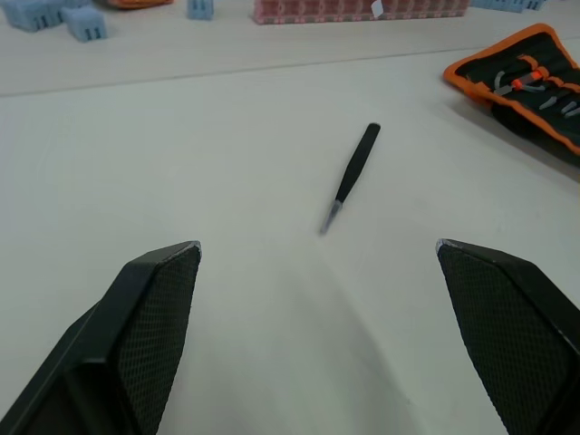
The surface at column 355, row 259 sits 171 millimetres from the camera.
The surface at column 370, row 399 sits 125 millimetres from the camera.
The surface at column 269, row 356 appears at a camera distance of 133 millimetres.
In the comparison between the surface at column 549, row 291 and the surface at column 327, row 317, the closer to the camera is the surface at column 549, row 291.
